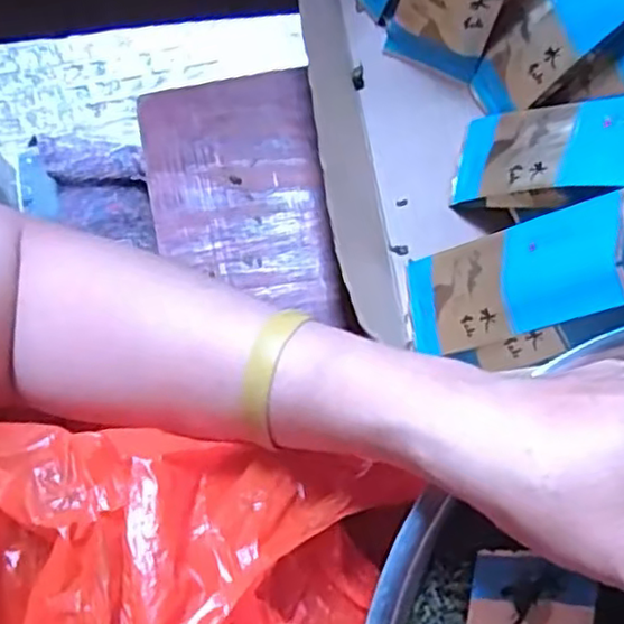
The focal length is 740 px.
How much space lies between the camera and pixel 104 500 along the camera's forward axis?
27.7cm

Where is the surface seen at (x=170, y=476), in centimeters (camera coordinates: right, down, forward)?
(-5.4, 6.3, 28.4)

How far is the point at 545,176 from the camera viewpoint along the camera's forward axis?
37.6 centimetres

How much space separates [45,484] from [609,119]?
0.31 metres

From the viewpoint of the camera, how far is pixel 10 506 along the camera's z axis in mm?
286

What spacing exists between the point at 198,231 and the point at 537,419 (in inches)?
9.38

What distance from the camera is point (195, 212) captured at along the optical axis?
42.2cm

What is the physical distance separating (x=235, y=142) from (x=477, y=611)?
27.8cm

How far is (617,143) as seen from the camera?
0.36m

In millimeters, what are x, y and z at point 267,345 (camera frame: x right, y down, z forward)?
(-17, 13, 292)

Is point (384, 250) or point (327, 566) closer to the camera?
point (327, 566)

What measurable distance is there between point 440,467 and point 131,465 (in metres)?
0.11

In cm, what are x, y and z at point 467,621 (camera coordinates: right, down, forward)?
(6.6, 13.0, 31.0)

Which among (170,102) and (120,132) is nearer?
(170,102)

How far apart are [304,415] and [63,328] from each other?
0.11 m

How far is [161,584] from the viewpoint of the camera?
26.2 cm

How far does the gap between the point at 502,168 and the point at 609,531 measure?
0.22 m

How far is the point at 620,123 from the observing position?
365 millimetres

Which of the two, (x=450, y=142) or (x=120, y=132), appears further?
(x=120, y=132)

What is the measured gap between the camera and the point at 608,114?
0.37 metres

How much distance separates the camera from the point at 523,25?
0.40 metres

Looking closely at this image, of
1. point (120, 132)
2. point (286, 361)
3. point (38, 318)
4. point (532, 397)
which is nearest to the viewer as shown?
point (532, 397)

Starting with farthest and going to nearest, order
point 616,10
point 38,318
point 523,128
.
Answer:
1. point 523,128
2. point 616,10
3. point 38,318
